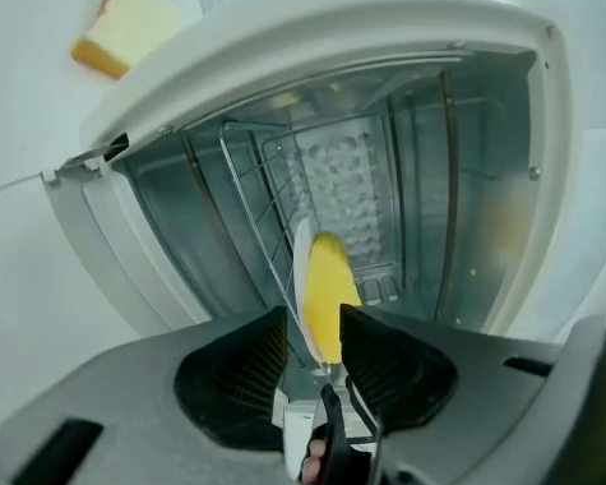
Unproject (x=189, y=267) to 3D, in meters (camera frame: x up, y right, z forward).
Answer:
(-0.021, -0.086, 0.137)

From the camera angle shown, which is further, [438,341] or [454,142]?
[454,142]

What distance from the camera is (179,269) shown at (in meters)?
0.128

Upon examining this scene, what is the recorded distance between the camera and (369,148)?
246 millimetres

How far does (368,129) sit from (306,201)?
14.4cm

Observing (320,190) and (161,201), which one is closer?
(161,201)

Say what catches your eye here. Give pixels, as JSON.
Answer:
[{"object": "white plate", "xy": [299, 268]}, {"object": "yellow-and-white block", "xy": [124, 26]}]

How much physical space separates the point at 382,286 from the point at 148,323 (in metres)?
0.341

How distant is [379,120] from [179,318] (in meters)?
0.312

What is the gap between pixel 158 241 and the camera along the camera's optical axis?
11.4 cm

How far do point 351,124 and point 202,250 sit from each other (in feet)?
0.779

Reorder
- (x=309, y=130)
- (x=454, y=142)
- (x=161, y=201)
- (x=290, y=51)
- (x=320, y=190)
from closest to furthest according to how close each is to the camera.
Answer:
(x=290, y=51) → (x=454, y=142) → (x=161, y=201) → (x=309, y=130) → (x=320, y=190)

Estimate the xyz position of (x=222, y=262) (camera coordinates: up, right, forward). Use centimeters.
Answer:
(-1.9, -7.4, 17.3)

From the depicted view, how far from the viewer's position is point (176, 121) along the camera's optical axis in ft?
0.205

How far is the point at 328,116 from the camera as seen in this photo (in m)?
0.224

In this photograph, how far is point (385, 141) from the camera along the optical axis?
0.755 feet

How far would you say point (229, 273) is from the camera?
180mm

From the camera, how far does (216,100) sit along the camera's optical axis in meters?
0.057
